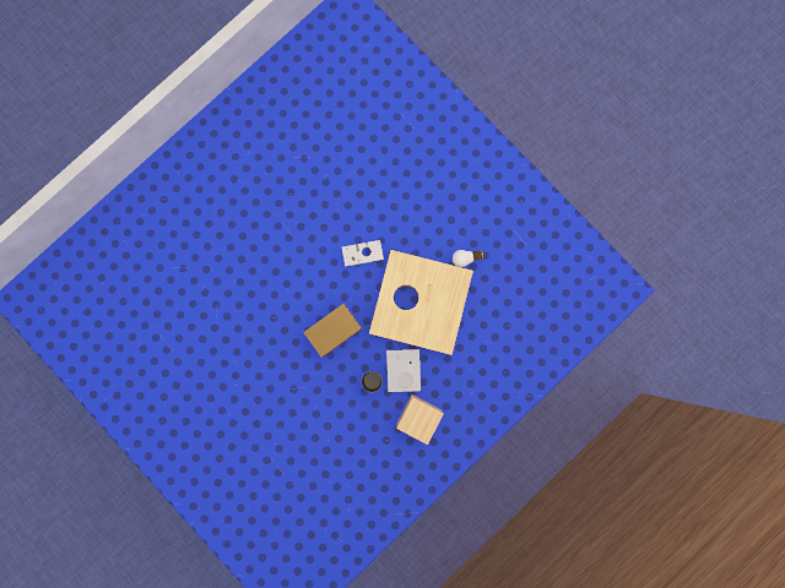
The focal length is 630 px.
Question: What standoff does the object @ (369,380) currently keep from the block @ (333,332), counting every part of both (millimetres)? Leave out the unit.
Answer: 63

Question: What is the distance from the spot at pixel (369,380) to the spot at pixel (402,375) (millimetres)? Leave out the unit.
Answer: 56

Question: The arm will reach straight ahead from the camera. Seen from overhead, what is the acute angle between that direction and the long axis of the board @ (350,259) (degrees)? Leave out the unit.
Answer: 83

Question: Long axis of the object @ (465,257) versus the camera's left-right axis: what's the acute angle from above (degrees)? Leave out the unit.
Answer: 11

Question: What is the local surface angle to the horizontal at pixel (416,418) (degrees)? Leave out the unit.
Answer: 0

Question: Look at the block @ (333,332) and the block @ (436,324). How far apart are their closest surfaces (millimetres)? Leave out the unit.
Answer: 14

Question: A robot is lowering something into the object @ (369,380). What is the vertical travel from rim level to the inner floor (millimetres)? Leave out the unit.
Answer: 35

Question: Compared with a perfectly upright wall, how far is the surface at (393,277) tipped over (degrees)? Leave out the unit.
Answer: 90

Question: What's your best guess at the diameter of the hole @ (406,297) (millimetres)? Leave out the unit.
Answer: 42

